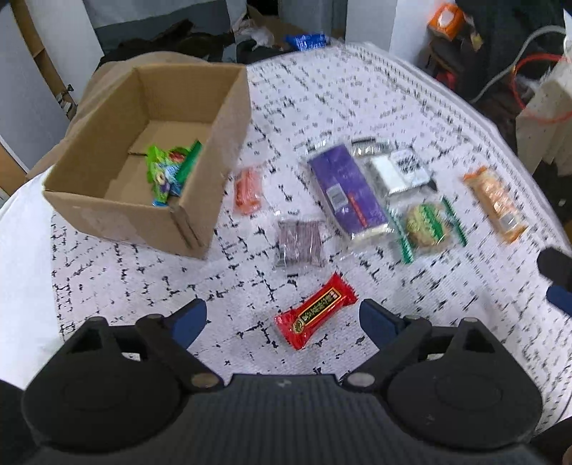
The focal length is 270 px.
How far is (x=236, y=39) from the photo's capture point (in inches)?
44.41

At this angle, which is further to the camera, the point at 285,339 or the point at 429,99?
the point at 429,99

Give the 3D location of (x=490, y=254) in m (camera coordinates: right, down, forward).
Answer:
(0.232, 0.019, 0.229)

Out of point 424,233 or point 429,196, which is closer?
point 424,233

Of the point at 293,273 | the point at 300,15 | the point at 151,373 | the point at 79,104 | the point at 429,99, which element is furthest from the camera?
the point at 300,15

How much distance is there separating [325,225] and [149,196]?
0.194m

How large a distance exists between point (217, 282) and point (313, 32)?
1378 millimetres

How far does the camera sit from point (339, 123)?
0.319 meters

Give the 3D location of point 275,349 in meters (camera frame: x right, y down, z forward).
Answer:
(-0.006, 0.094, 0.209)

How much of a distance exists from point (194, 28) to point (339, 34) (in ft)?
3.033

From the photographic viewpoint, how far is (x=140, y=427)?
0.038 meters

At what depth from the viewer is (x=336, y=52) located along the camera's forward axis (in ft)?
1.334

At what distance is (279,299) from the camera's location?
0.229 m

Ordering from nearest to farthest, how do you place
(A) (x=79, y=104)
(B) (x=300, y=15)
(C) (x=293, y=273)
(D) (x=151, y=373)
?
(D) (x=151, y=373)
(C) (x=293, y=273)
(A) (x=79, y=104)
(B) (x=300, y=15)

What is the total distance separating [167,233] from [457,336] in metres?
0.192

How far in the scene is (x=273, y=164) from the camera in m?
0.299

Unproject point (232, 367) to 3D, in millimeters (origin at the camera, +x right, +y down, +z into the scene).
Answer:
(-43, 110, 202)

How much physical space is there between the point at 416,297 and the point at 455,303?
44mm

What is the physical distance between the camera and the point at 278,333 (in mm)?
216

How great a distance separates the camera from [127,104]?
0.846 ft

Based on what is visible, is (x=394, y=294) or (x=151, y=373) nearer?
(x=151, y=373)

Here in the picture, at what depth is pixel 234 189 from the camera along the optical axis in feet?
0.936

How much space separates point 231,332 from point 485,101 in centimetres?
84.5
